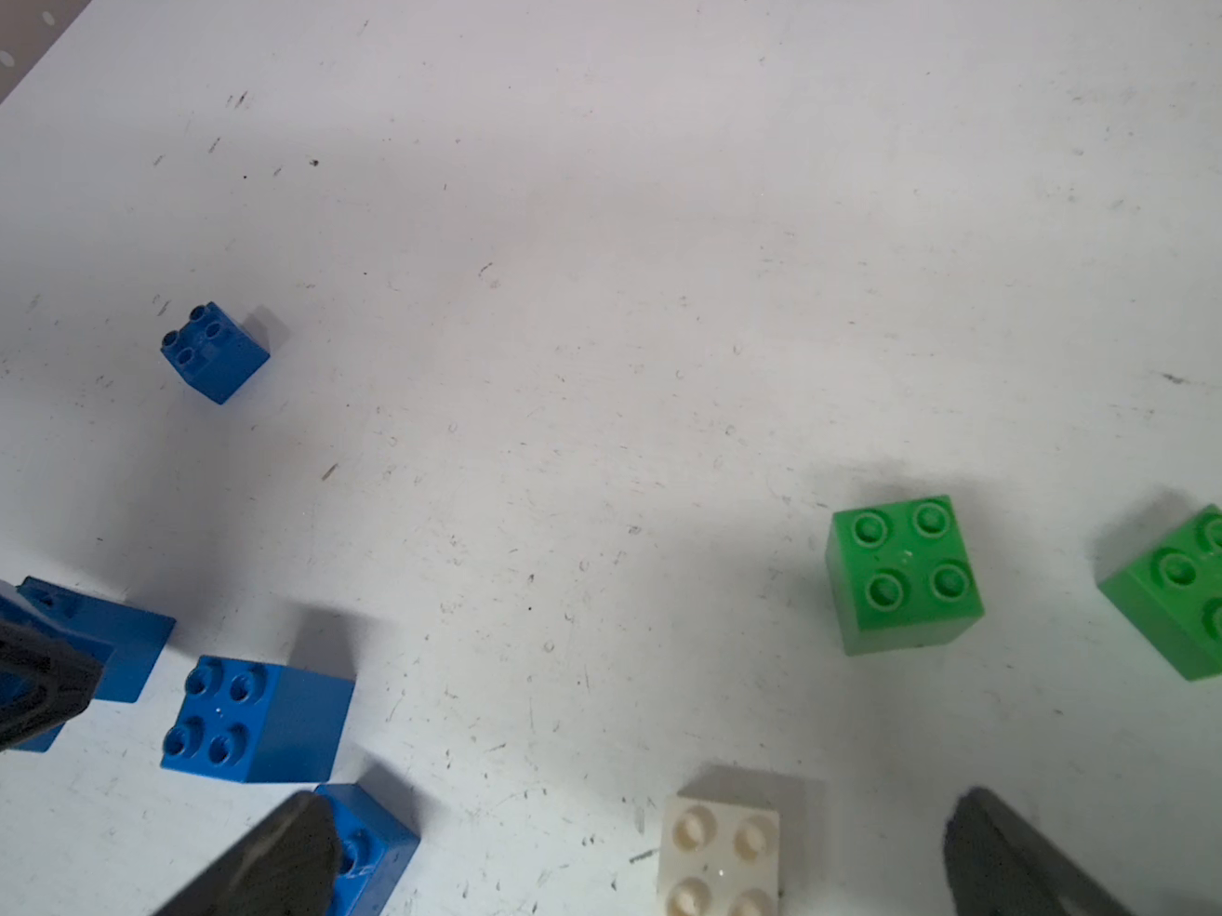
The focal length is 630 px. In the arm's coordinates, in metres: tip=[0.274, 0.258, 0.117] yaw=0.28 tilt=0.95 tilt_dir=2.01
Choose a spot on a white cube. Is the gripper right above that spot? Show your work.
White cube: at (724, 872)
Going straight down, the gripper lands at: (716, 817)
Error right in the picture ~ 0.002 m
Error up in the picture ~ -0.012 m
Picture right, in the arm's axes = (cos(yaw), sin(yaw)) = (cos(0.28), sin(0.28)) = (0.961, 0.276)
Picture up, in the arm's axes = (-sin(yaw), cos(yaw)) = (-0.276, 0.961)
Move = error right * picture right + error up * picture up = 0.002 * (0.961, 0.276) + (-0.012) * (-0.276, 0.961) = (0.005, -0.011) m
Goal = tip + move = (0.274, 0.258) + (0.005, -0.011) = (0.279, 0.247) m
Distance to move = sqrt(0.005**2 + (-0.011)**2) = 0.012 m
Lined up (within 0.02 m)? 0.012 < 0.02, so yes
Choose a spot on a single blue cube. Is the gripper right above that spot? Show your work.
Single blue cube: at (216, 351)
Going straight down, the gripper lands at: (716, 817)
Error right in the picture ~ -0.218 m
Error up in the picture ~ 0.173 m
Picture right, in the arm's axes = (cos(yaw), sin(yaw)) = (cos(0.28), sin(0.28)) = (0.961, 0.276)
Picture up, in the arm's axes = (-sin(yaw), cos(yaw)) = (-0.276, 0.961)
Move = error right * picture right + error up * picture up = -0.218 * (0.961, 0.276) + 0.173 * (-0.276, 0.961) = (-0.257, 0.106) m
Goal = tip + move = (0.274, 0.258) + (-0.257, 0.106) = (0.017, 0.364) m
Distance to move = sqrt((-0.257)**2 + 0.106**2) = 0.278 m
Lined up (within 0.02 m)? 0.278 >= 0.02, so no
